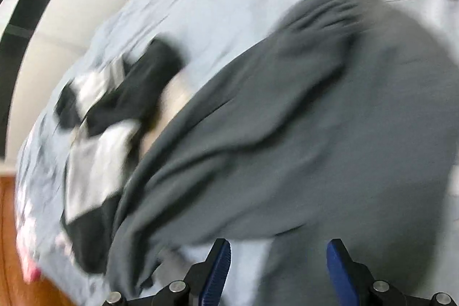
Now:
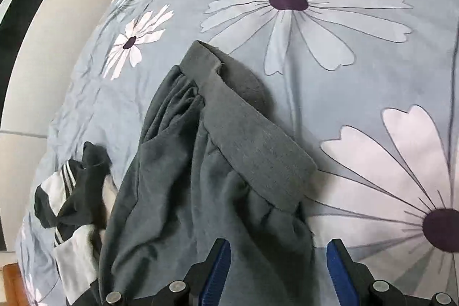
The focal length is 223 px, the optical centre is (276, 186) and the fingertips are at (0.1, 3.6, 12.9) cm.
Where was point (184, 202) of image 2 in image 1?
[312, 111]
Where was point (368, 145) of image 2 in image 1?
out of view
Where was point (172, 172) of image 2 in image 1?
[311, 76]
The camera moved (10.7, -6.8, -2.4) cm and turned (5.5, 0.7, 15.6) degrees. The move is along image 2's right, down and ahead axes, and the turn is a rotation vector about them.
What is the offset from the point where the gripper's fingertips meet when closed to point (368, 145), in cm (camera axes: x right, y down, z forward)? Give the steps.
Same point in image 1: out of view, so can't triangulate
Depth by eye: about 15.0 cm
Right of the camera: about 6.7 cm
Down from the camera: about -3.0 cm
Offset = (right, down, depth) - fingertips = (6.7, -3.0, 15.0) - (0.1, 3.6, 12.9) = (6.6, -6.6, 2.1) cm
Between the fingers? no
